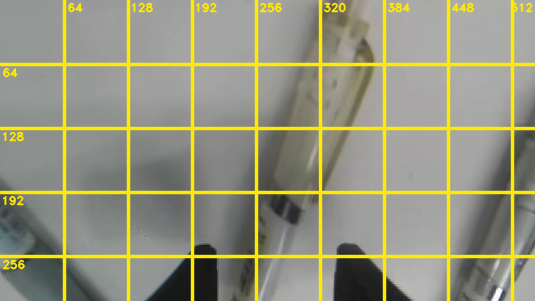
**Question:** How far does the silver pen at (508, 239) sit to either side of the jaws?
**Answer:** It comes to 63 mm right.

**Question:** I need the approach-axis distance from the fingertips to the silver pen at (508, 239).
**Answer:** 5 mm.

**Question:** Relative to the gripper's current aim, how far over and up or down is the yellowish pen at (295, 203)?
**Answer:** Shift 5 mm right and 23 mm up.

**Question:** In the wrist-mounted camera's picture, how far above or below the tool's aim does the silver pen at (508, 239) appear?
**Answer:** Estimate: 9 mm up.

